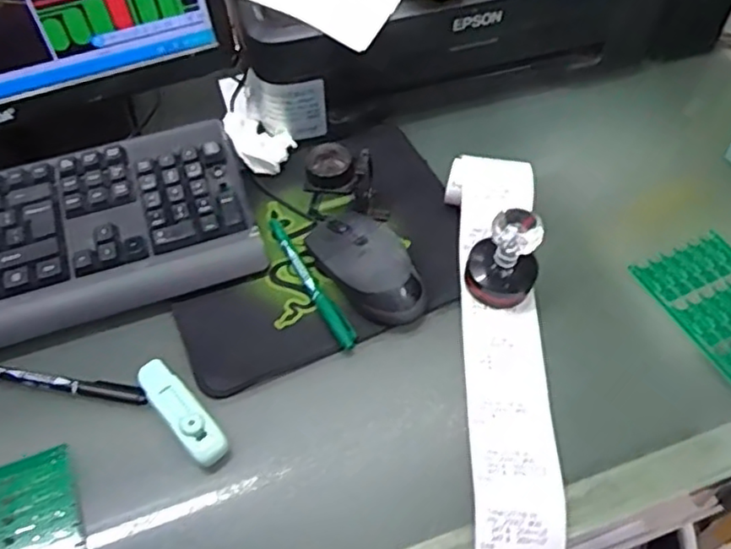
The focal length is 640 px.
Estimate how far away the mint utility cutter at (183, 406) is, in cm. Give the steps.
Edge pixels: (144, 363), (220, 459)
Actual span across the view ≈ 8.3 cm
Span in pixels = √((220 − 144)² + (459 − 363)²) = 122 px
Distance = focal length × actual span ÷ span in pixels = 640 × 8.3 ÷ 122 = 43.5 cm
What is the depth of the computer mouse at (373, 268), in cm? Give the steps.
Edge pixels: (327, 218), (417, 319)
Actual span across the view ≈ 10.5 cm
Span in pixels = √((417 − 327)² + (319 − 218)²) = 135 px
Distance = focal length × actual span ÷ span in pixels = 640 × 10.5 ÷ 135 = 49.8 cm
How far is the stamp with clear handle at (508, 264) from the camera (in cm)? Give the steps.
Edge pixels: (504, 210), (504, 309)
Actual span across the view ≈ 7.3 cm
Span in pixels = 309 − 210 = 99 px
Distance = focal length × actual span ÷ span in pixels = 640 × 7.3 ÷ 99 = 47.2 cm
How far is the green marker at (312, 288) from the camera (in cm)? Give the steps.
Edge pixels: (270, 219), (352, 347)
Actual span across the view ≈ 12.1 cm
Span in pixels = √((352 − 270)² + (347 − 219)²) = 152 px
Distance = focal length × actual span ÷ span in pixels = 640 × 12.1 ÷ 152 = 50.9 cm
